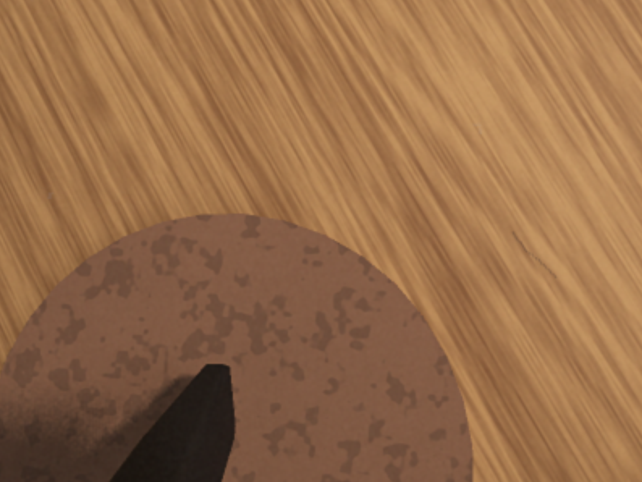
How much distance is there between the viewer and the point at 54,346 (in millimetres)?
117

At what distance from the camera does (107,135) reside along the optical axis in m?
0.12

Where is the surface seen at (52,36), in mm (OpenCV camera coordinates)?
(-55, -42, 125)

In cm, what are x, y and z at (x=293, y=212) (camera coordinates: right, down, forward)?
(-0.5, -0.6, 11.6)

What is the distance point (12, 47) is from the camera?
0.413 feet

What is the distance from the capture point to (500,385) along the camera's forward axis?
109 mm

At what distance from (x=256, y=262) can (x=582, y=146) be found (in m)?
0.07

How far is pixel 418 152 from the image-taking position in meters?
0.11

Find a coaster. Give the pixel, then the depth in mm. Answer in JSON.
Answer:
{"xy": [295, 355], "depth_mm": 110}

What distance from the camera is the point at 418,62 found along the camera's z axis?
0.11 m

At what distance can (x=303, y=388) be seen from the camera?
11.0 centimetres

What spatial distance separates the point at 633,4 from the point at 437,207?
0.176 feet

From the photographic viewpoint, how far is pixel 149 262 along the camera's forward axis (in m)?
0.12
